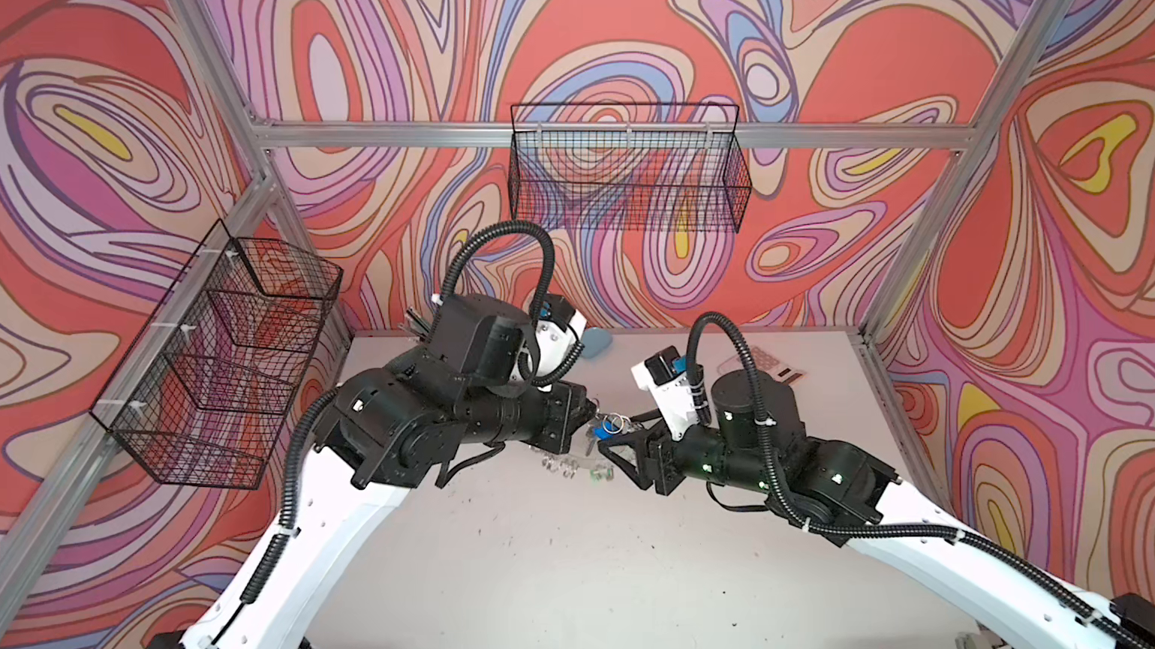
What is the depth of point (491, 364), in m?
0.438
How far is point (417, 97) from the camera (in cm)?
90.3
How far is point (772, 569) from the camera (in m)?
0.894
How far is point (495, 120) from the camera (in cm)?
93.3
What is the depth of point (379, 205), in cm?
104.1
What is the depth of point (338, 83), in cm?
87.9
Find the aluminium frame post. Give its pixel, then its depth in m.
(260, 125), 0.895 m
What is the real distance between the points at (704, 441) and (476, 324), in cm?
27.6
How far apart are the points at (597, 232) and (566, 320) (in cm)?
62.2
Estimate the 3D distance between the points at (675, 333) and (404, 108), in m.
0.720
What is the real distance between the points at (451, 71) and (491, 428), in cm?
68.7
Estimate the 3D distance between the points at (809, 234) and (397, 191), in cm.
80.6
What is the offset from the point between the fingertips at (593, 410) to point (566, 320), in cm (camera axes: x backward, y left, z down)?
6.9, 2.7, -9.1
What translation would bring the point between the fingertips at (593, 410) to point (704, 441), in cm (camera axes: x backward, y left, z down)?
4.8, -11.4, 3.0
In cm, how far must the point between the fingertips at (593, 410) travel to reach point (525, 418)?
13.0
